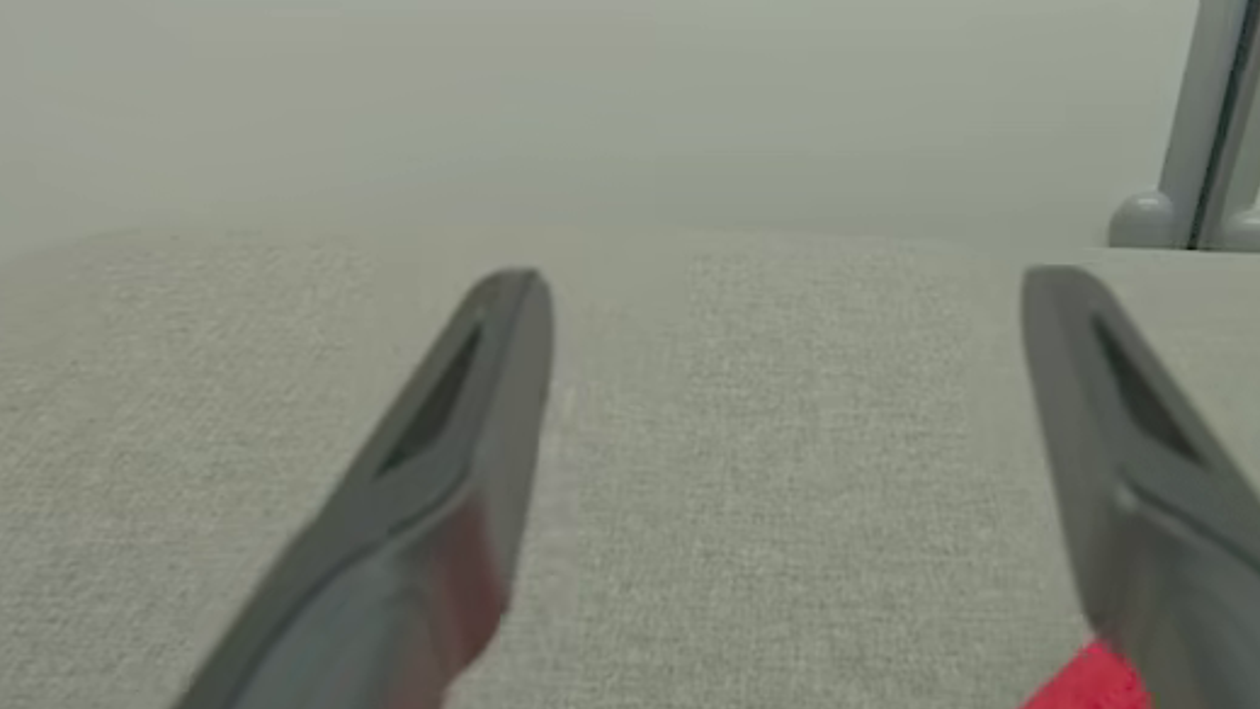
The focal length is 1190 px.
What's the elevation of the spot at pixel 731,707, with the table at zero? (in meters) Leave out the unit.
0.000
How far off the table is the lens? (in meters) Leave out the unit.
0.198
